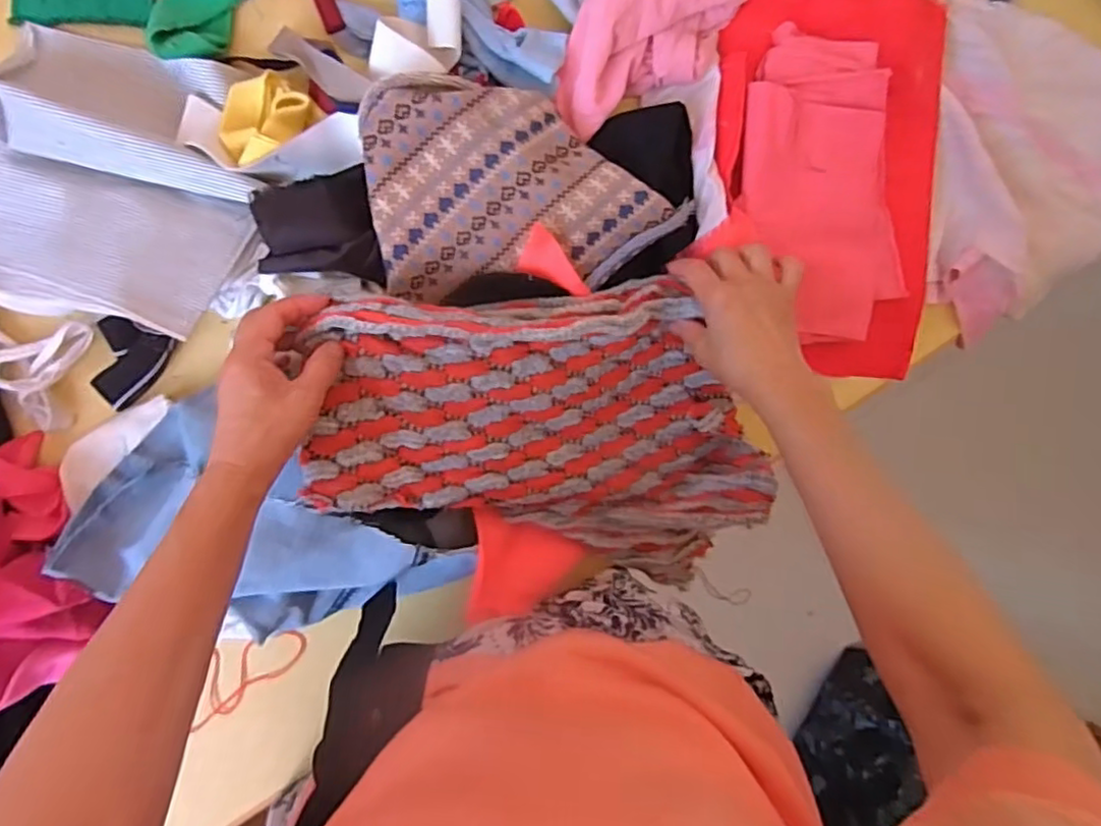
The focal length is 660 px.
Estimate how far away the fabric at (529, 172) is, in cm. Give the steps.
Edge pixels: (370, 207), (692, 207)
Actual span ≈ 24.5 cm
Span in pixels = 692 − 370 = 322 px
Depth = focal length × actual span / span in pixels = 660 × 24.5 / 322 = 50.2 cm
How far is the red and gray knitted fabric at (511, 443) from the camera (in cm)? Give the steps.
Edge pixels: (302, 500), (772, 464)
Actual span ≈ 35.7 cm
Span in pixels = √((772 − 302)² + (500 − 464)²) = 471 px
Depth = focal length × actual span / span in pixels = 660 × 35.7 / 471 = 50.0 cm
